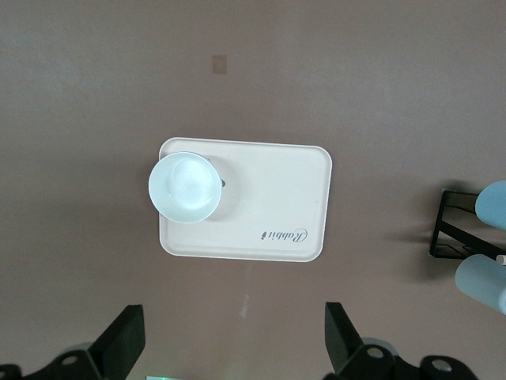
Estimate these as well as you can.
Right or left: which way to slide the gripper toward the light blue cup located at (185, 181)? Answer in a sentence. With respect to the fingers, the light blue cup located at (185, 181) is located on the left.
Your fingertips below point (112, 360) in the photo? No.
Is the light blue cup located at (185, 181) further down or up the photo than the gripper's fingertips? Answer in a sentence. The light blue cup located at (185, 181) is further up in the photo.
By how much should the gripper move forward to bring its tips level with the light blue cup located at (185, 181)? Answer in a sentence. In the gripper's forward direction, the gap from the tips to the light blue cup located at (185, 181) measures 379 millimeters.
